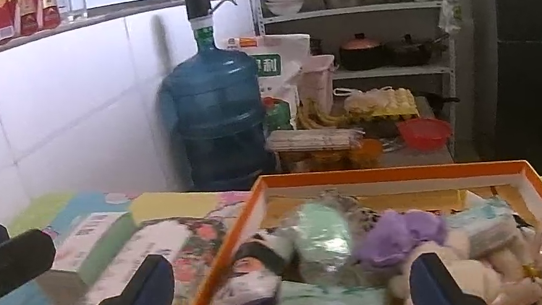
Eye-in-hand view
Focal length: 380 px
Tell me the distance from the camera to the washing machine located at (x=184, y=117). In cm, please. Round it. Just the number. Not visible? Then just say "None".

None

